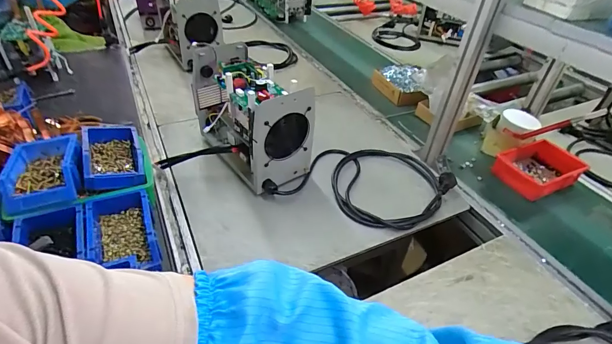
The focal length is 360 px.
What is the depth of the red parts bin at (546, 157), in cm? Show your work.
Opposite edges: (491, 171), (588, 165)
True size ≈ 24.7 cm
Size in the image = sqrt((588 - 491)^2 + (171 - 165)^2) = 97 px
Distance from the camera = focal length * true size / size in the image = 360 * 24.7 / 97 = 91.7 cm
